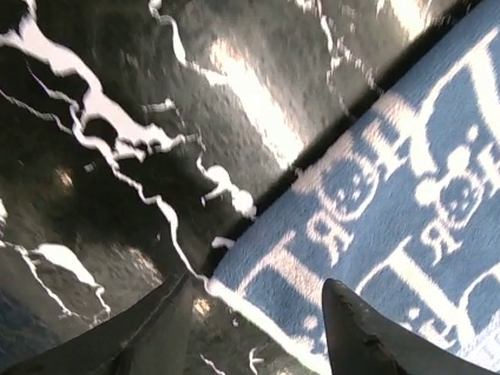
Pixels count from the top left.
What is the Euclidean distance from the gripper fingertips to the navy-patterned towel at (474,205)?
13.3 cm.
